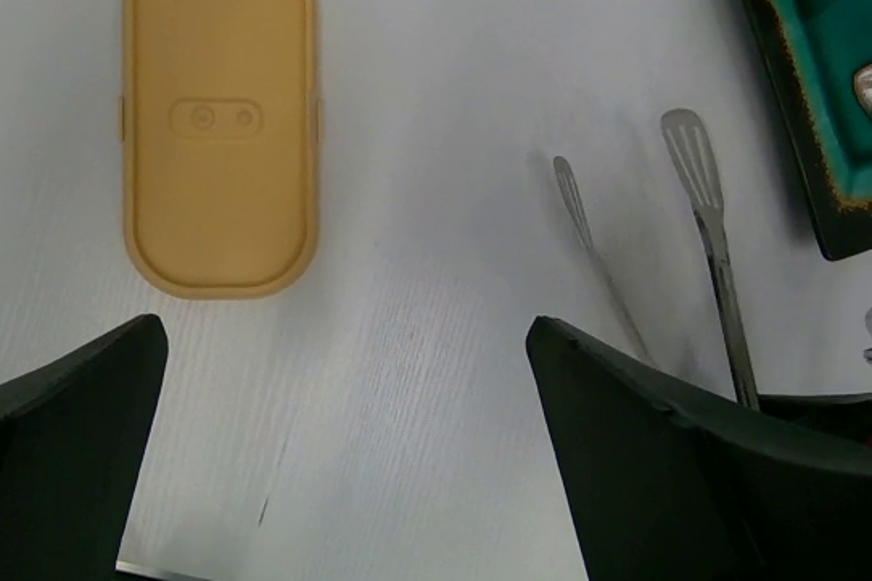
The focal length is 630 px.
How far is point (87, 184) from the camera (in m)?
0.325
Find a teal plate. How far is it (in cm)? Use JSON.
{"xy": [810, 15], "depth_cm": 35.2}
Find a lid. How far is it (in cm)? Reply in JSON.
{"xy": [219, 105], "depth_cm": 32.7}
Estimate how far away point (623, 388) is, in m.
0.100
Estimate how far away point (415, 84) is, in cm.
34.4
